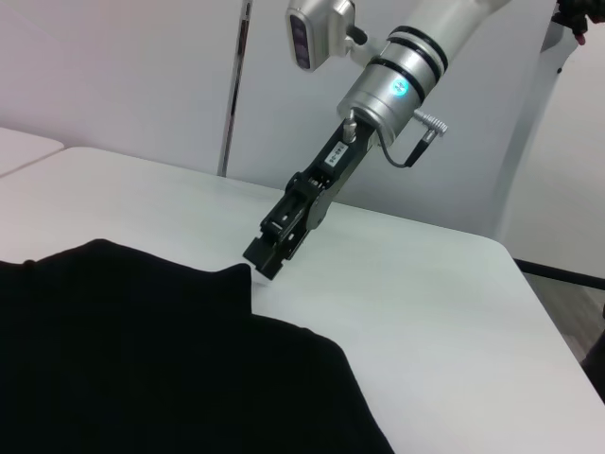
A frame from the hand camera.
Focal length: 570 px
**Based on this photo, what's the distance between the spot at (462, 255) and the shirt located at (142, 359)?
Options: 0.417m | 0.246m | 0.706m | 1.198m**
0.417m

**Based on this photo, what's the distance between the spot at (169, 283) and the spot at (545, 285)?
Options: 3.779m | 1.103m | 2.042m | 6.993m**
2.042m

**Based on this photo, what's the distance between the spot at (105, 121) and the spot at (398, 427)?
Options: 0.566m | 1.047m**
0.566m

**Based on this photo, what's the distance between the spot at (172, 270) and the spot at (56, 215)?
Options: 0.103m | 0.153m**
0.153m

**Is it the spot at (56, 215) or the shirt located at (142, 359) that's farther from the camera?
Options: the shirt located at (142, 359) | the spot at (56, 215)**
the spot at (56, 215)

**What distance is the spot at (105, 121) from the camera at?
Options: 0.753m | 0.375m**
0.753m

